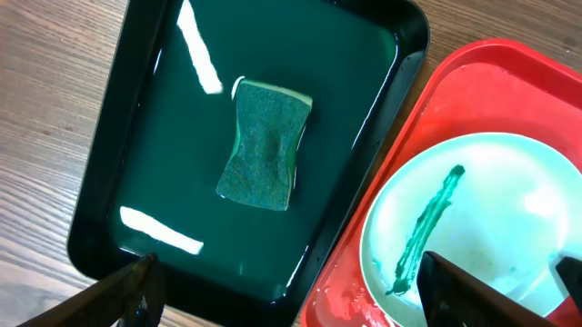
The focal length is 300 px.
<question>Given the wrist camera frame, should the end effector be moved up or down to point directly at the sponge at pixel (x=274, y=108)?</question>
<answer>Up</answer>
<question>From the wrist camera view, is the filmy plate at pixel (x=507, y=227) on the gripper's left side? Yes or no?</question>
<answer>No</answer>
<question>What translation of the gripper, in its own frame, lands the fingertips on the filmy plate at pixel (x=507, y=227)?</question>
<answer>Right 18.6 centimetres, down 8.6 centimetres, forward 13.0 centimetres</answer>
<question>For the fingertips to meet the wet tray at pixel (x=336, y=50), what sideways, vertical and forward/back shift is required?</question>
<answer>Right 3.5 centimetres, up 5.1 centimetres, forward 16.9 centimetres</answer>
